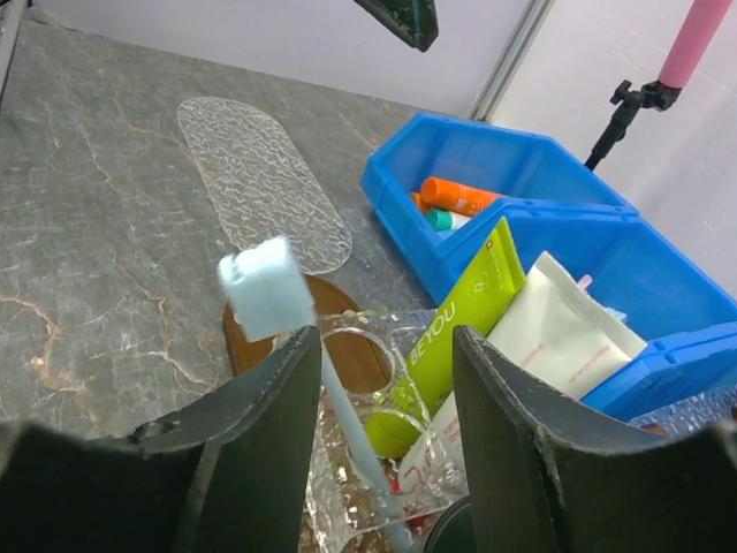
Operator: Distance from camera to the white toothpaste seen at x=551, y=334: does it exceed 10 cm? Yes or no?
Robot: yes
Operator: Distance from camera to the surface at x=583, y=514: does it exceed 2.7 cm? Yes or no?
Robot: yes
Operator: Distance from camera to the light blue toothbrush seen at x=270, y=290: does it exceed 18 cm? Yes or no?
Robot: no
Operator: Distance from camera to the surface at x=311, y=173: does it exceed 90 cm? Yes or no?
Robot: no
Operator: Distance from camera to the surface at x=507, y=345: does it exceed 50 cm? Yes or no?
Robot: no
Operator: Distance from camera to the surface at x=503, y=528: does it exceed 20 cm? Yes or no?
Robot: no
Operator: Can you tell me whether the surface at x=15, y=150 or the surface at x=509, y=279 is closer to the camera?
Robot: the surface at x=509, y=279
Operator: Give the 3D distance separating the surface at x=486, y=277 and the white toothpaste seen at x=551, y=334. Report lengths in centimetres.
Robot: 4.0 cm
